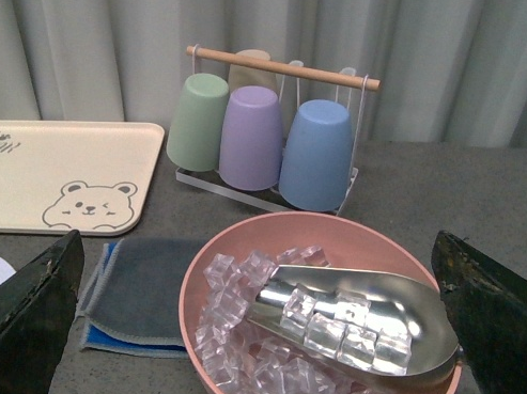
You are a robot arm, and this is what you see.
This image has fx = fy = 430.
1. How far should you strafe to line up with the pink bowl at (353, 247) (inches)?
5 inches to the right
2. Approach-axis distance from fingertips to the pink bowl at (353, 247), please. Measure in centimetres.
21 centimetres
